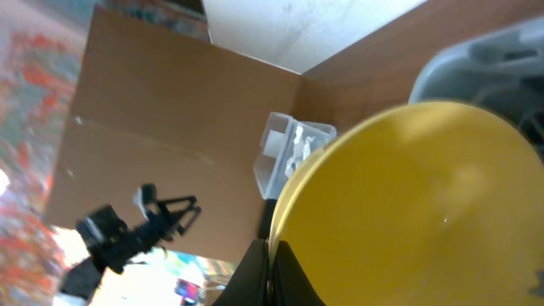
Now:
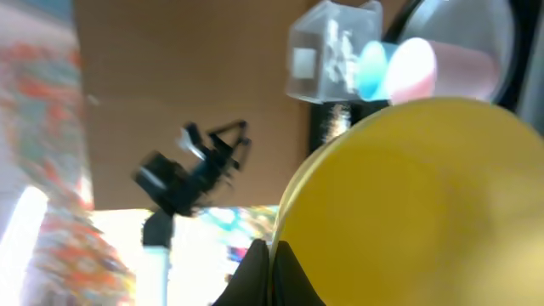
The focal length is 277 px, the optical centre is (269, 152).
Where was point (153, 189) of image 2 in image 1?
[91, 238]
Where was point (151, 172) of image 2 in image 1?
[94, 223]
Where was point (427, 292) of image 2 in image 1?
out of view
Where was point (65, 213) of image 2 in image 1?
[23, 202]
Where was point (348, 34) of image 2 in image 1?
[310, 139]
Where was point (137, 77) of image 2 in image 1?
[126, 111]
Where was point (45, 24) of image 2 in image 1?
[67, 27]
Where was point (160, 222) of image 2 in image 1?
[86, 273]
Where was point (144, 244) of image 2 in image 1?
[63, 291]
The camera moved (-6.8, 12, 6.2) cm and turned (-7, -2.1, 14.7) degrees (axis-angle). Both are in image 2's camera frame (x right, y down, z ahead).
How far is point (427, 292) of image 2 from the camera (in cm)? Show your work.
Same point in image 1: out of view, so can't triangulate
Estimated depth ≈ 12.4 cm
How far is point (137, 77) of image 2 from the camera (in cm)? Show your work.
Same point in image 1: (126, 111)
Lens distortion: small
Without the rotation = (126, 111) rotated by (7, 2.1, -14.7) degrees = (126, 114)
Shift in y = 114 - 77 = 37 px
Pixels from centre = 114 - 152 = -38 px
Depth = (focal length · move down - pixels from centre · move ahead) / shift = (277 · 12 - (-38) · 6.2) / 37 = (3324 - (-235.6)) / 37 = 3559.6 / 37 = 96.2 cm
